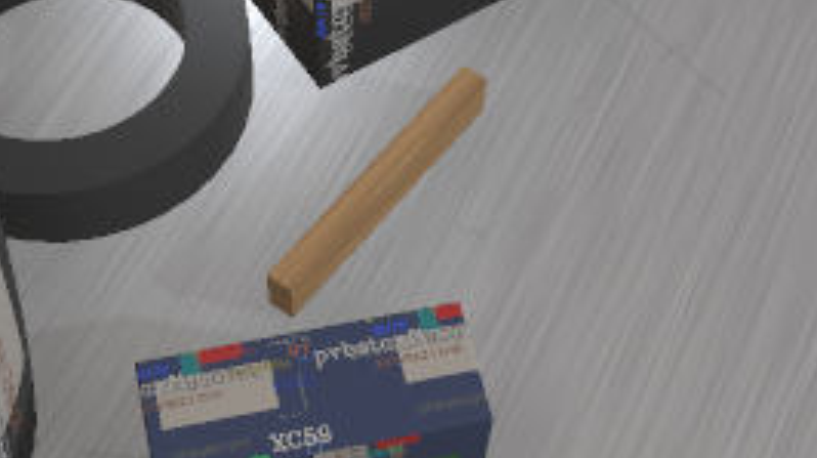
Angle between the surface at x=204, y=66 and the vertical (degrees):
90°
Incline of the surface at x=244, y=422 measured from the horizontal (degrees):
0°
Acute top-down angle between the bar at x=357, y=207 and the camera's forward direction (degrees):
33°
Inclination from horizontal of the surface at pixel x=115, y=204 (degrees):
90°
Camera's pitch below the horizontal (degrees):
56°
